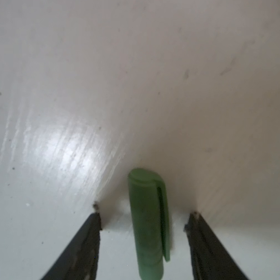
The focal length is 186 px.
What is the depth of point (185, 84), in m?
0.076
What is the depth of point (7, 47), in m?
0.071
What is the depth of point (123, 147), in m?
0.085
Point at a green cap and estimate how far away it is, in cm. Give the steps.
Position in the image: (148, 224)
Opposite edges: (133, 228), (170, 224)
Size in pixels = sqrt((170 - 133)**2 + (228 - 224)**2) = 37 px
True size ~ 1.8 cm
Distance from the camera = focal length * true size / size in pixels = 186 * 1.8 / 37 = 9.0 cm
